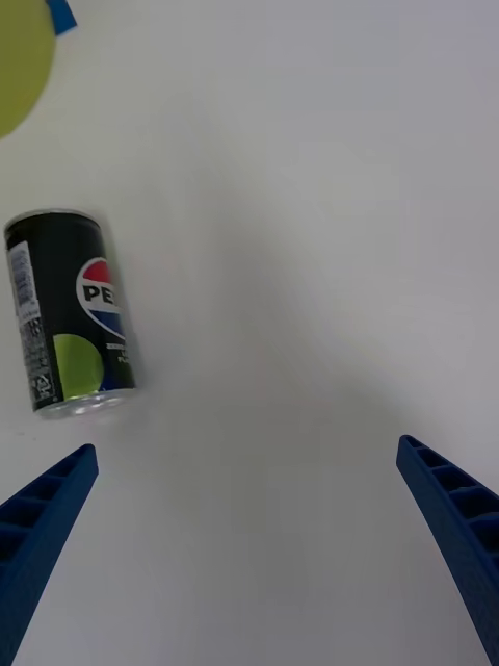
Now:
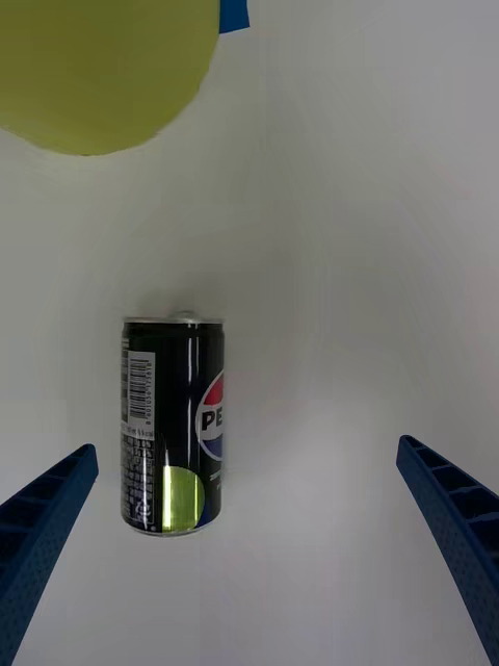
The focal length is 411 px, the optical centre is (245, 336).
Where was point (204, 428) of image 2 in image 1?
[87, 299]
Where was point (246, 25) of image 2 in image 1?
[75, 25]
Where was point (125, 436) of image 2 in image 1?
[20, 329]
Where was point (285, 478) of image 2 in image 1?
[201, 358]
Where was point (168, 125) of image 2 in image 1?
[33, 110]
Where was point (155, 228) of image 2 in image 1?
[38, 187]
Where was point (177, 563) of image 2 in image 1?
[122, 483]
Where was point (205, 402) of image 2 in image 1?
[84, 276]
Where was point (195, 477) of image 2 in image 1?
[87, 342]
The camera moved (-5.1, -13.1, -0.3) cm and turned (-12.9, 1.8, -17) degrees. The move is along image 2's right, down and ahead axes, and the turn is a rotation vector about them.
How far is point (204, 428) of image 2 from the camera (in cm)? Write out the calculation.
Match in image 1: (87, 299)
Lens distortion: small
With the camera's turn undone = (87, 299) rotated by (12.9, -1.8, 17) degrees = (95, 151)
Disparity in y = 151 - 428 = -277 px
Pixels from centre = 151 - 336 = -185 px
Depth = (focal length * move down - pixels from centre * move ahead) / disparity = (411 * (-13.1) - (-185) * (-0.3)) / (-277) = (-5384.1 - 55.5) / (-277) = -5439.6 / (-277) = 19.6 cm
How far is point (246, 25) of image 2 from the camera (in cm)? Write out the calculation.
Match in image 1: (75, 25)
Lens distortion: too large to triangulate
Depth by eye: about 22.8 cm
